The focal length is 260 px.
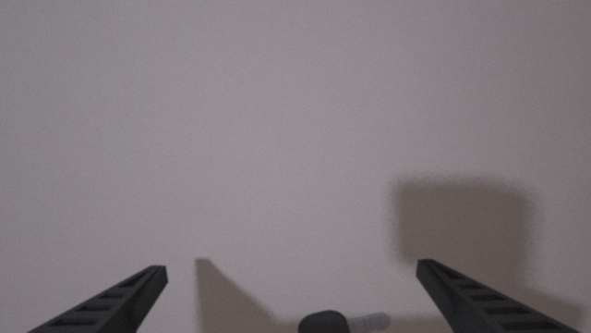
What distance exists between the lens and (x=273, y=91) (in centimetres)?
10.2

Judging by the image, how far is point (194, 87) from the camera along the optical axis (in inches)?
3.96

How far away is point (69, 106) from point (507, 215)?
185 mm

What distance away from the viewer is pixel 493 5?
9.7 cm

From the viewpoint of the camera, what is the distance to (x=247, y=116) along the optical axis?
0.104 metres

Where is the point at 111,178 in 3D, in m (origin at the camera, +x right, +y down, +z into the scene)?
(-0.075, 0.005, 0.108)

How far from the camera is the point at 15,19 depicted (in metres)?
0.094

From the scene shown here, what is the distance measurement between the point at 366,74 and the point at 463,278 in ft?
0.254

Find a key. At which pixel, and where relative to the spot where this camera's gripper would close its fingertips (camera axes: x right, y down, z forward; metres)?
(341, 324), offset (0.022, 0.035, 0.026)

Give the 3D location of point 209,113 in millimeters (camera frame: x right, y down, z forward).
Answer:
(-34, -21, 103)

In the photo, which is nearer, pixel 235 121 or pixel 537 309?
pixel 235 121

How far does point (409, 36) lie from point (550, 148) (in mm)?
76

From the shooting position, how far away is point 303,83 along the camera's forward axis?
101mm

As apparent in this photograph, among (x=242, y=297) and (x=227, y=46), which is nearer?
(x=227, y=46)

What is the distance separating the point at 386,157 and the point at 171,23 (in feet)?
0.315

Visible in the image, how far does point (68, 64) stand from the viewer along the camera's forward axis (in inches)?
3.85

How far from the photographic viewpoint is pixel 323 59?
10.0 centimetres

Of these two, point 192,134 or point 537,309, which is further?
point 537,309
